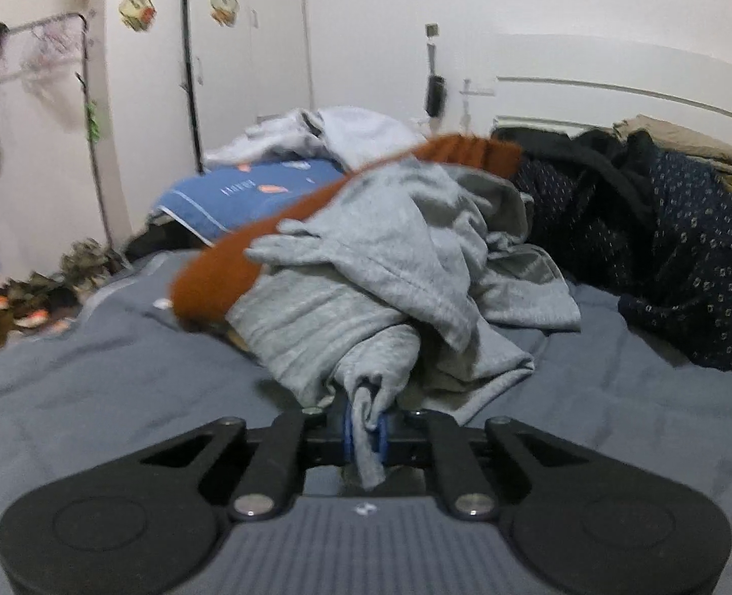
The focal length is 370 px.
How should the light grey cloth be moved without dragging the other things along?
Keep a firm pinch on it and lift it slowly upward so it peels away from the items beneath.
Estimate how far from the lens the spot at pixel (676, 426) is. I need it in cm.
15.4 cm
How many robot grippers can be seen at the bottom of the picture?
Just one.
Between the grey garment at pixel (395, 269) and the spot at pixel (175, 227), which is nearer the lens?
The grey garment at pixel (395, 269)
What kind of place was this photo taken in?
It looks like a bedroom, with clothes heaped on a bed.
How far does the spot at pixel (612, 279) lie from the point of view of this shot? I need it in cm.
28.8 cm
